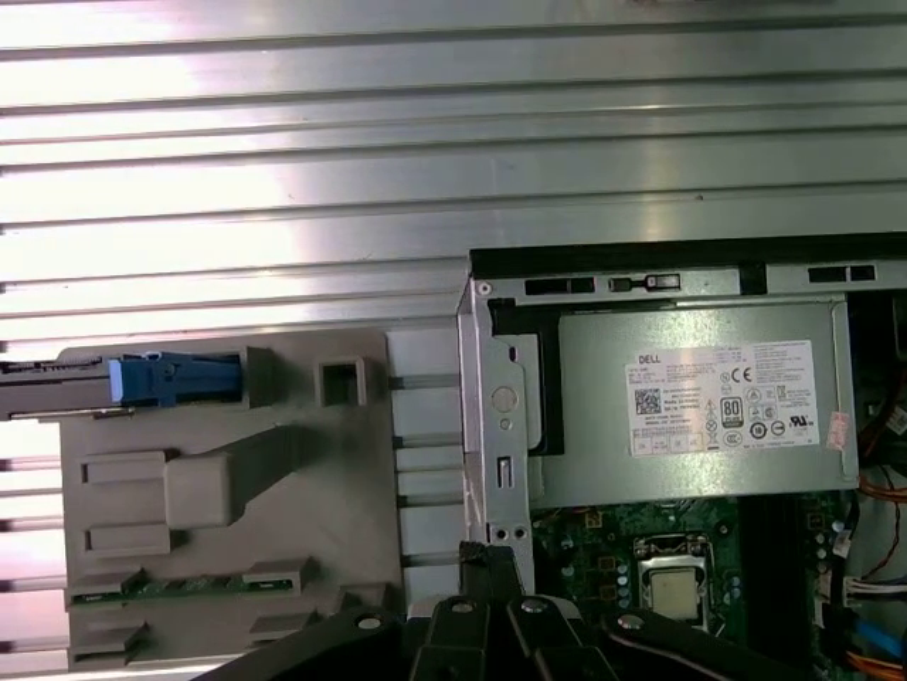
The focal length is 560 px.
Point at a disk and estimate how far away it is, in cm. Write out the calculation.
Location: (172, 380)
Endpoints: (174, 353), (176, 405)
Size in the image = √((176 − 174)² + (405 − 353)²) = 52 px
Real size ≈ 2.4 cm
Depth = focal length × real size / size in the image = 560 × 2.4 / 52 = 25.8 cm
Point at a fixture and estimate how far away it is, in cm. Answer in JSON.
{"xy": [285, 497], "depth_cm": 36.9}
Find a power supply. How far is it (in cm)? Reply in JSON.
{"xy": [695, 412], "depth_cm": 22.3}
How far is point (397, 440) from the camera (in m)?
0.377
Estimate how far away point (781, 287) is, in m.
0.216
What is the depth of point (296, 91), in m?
0.383
